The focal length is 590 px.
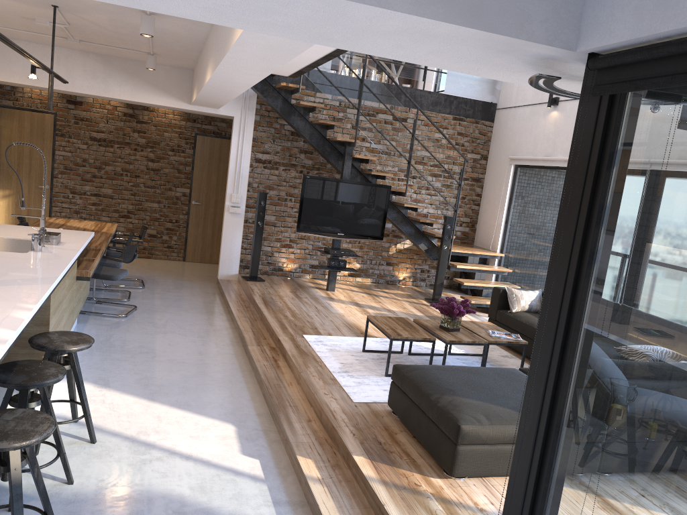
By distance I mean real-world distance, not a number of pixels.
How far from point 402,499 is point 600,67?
226cm

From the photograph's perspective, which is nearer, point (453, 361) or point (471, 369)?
point (471, 369)

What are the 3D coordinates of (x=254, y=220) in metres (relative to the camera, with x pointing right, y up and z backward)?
(-1.21, 0.63, -8.08)

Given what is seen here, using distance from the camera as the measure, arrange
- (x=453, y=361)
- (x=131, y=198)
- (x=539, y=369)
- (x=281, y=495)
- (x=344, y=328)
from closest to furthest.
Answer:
(x=539, y=369) < (x=281, y=495) < (x=453, y=361) < (x=344, y=328) < (x=131, y=198)

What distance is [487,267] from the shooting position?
8.41 metres

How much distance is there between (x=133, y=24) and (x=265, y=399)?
3528 mm

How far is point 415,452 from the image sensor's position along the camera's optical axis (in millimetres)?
3608

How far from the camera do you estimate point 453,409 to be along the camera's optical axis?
134 inches

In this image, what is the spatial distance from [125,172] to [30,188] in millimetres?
1396

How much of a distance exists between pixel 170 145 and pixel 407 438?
7.25m

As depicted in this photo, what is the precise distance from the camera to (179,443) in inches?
148

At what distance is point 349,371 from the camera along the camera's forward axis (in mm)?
4893

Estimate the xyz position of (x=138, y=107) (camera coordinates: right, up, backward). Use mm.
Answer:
(-3207, 2490, -9309)

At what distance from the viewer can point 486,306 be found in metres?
7.90

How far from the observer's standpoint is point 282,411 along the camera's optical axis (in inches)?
165

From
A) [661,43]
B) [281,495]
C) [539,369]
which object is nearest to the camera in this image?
[661,43]

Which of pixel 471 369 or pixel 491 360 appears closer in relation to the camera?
pixel 471 369

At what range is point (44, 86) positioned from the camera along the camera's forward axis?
24.1 ft

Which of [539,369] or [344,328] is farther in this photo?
[344,328]

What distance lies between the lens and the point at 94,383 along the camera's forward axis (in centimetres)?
450

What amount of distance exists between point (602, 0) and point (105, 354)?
15.4ft

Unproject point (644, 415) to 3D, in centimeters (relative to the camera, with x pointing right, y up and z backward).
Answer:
(83, -41, -165)

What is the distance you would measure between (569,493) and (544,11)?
1.49 metres
